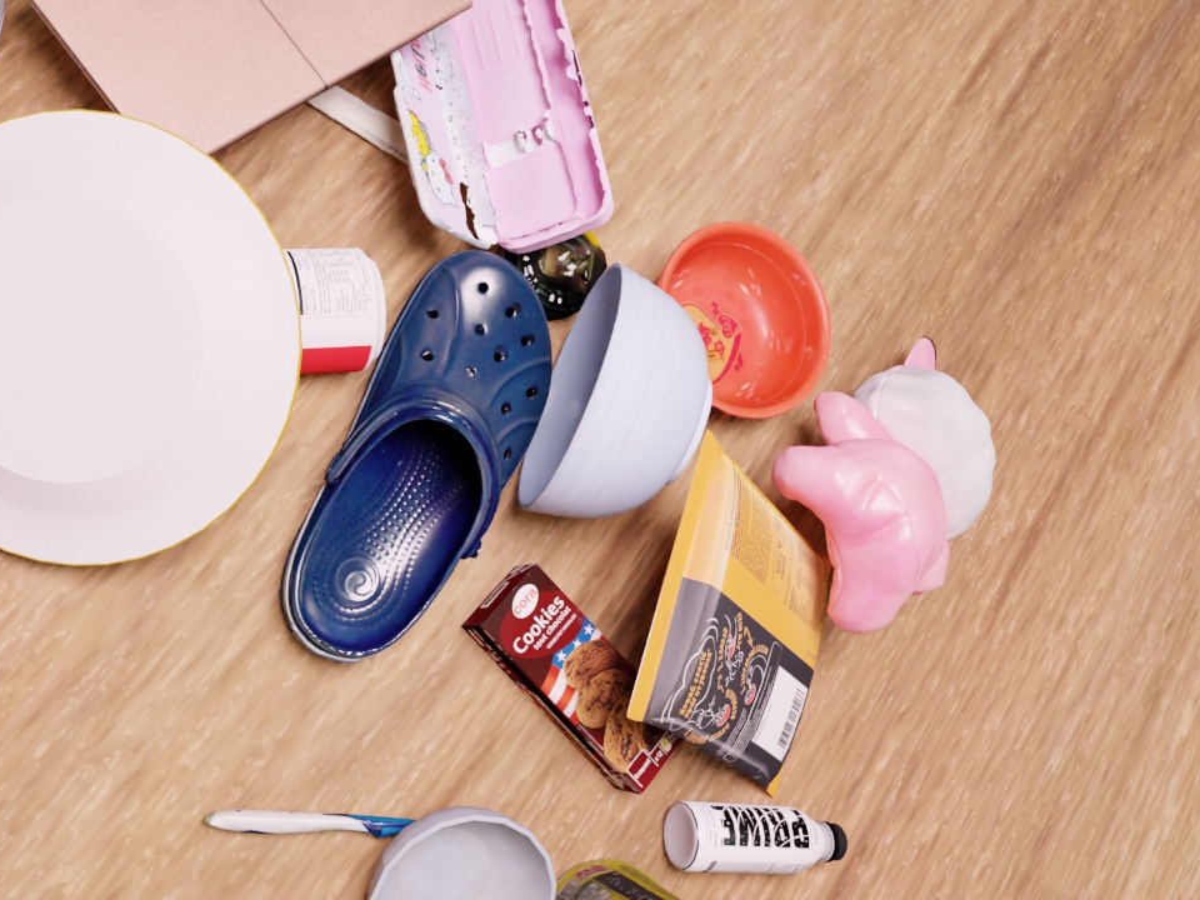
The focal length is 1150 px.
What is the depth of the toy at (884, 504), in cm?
73.6
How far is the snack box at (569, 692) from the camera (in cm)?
68.7
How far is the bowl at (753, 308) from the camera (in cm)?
75.3
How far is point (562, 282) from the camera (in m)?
0.701
